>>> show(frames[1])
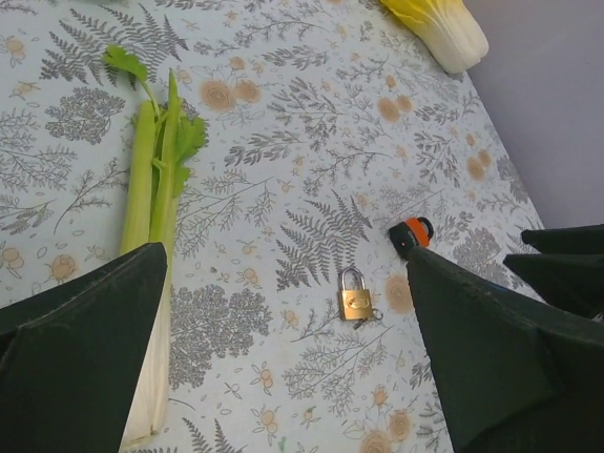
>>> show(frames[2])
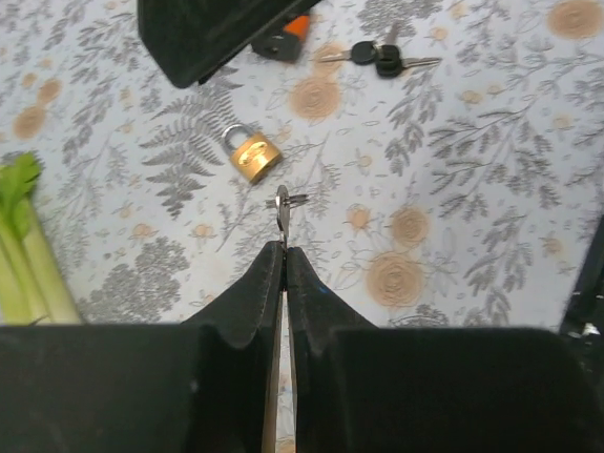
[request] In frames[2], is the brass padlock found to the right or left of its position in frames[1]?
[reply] left
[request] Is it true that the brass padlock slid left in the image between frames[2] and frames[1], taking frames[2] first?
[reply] no
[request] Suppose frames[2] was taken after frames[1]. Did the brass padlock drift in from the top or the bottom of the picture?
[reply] the bottom
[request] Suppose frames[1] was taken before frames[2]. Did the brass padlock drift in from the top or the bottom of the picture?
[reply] the bottom
